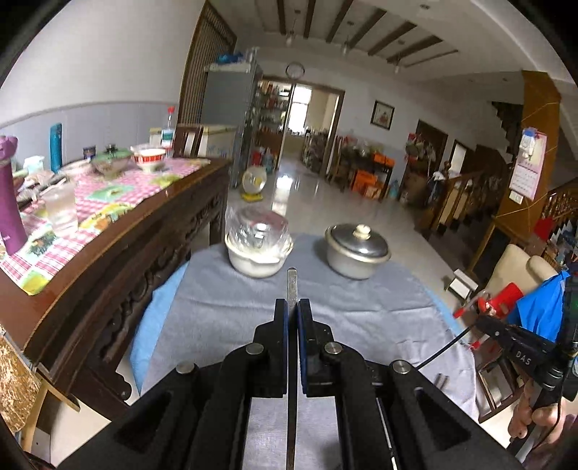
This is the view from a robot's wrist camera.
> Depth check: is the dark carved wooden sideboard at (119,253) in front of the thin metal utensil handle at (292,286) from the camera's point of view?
No.
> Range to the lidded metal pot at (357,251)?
61.5 cm.
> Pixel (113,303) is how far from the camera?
28.8 cm.
